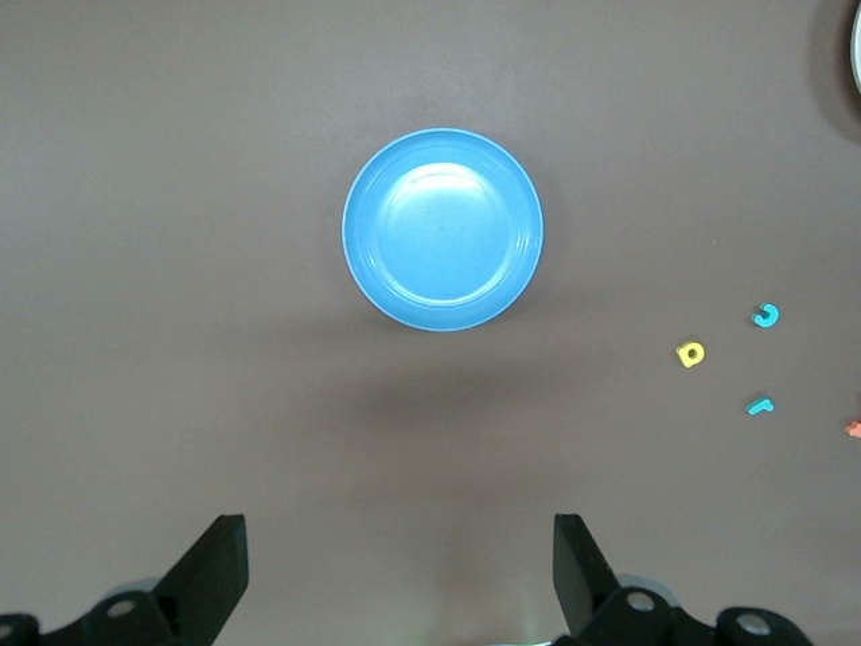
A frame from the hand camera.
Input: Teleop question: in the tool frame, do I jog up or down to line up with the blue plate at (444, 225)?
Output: up
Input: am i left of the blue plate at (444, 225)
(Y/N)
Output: Y
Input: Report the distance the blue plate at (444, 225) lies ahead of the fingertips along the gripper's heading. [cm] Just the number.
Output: 37.9
